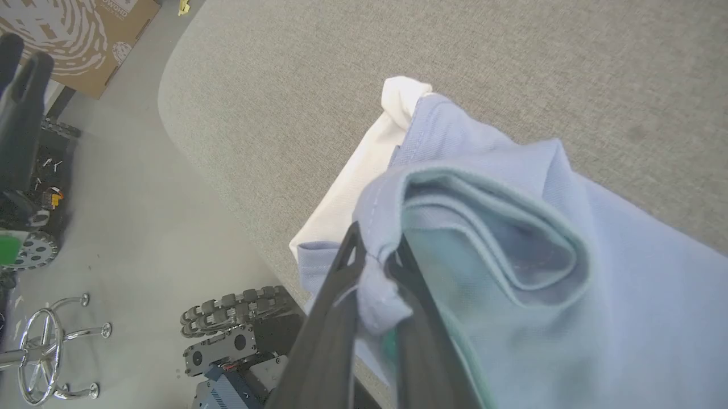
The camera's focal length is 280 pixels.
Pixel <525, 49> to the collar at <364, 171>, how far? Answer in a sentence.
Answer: The distance is about 12.1 centimeters.
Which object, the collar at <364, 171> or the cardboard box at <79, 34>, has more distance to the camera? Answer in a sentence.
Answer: The cardboard box is more distant.
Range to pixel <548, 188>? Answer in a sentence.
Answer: Its depth is about 13.2 centimeters.
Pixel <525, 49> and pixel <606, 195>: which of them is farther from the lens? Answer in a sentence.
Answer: Pixel <525, 49> is the more distant one.
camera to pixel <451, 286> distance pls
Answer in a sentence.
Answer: I'd estimate 13.0 centimeters.
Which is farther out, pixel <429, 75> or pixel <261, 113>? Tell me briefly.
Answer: pixel <261, 113>
